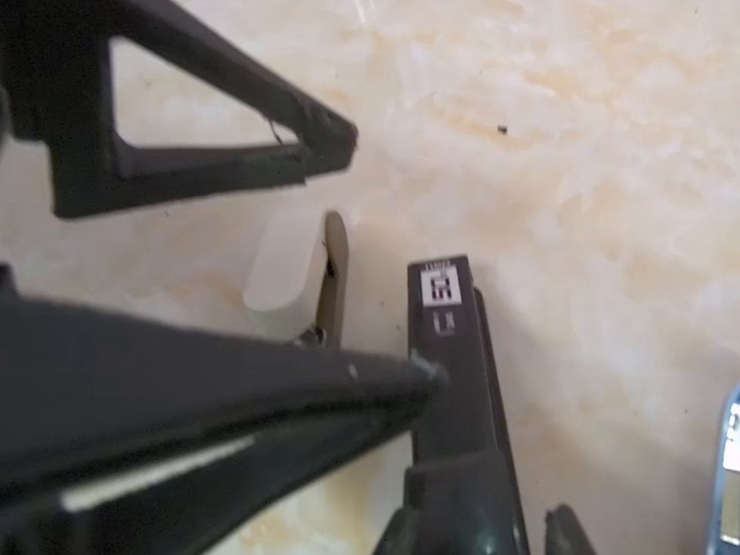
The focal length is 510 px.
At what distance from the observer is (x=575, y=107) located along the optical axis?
26.0cm

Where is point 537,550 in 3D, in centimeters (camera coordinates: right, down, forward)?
(5.5, 8.3, 16.1)

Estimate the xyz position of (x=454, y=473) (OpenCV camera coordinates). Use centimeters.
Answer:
(2.0, 4.2, 11.8)

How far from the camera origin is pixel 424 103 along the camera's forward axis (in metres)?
0.291

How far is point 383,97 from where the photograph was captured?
30.3cm

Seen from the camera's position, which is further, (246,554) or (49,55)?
(246,554)

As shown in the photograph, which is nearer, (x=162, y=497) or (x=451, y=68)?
(x=162, y=497)

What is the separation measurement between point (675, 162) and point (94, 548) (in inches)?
9.88

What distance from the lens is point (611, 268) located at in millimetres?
205

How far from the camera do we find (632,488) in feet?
0.528

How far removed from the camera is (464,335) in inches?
6.33

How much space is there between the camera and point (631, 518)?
0.515 feet

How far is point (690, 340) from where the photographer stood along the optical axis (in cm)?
18.0

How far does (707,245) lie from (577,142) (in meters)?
0.083

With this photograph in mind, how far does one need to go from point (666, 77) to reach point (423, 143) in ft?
0.474

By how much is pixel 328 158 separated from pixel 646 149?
0.570ft

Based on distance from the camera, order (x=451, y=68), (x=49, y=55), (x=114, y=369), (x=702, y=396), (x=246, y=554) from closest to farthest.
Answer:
(x=114, y=369)
(x=49, y=55)
(x=702, y=396)
(x=246, y=554)
(x=451, y=68)

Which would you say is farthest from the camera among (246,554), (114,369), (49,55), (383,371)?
(246,554)

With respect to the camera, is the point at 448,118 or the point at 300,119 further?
the point at 448,118

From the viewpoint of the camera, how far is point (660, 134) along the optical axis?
0.235 metres

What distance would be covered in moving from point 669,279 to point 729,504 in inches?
3.57

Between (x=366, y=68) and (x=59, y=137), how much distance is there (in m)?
0.219

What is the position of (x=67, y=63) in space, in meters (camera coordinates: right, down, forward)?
(-0.064, -0.045, 0.126)
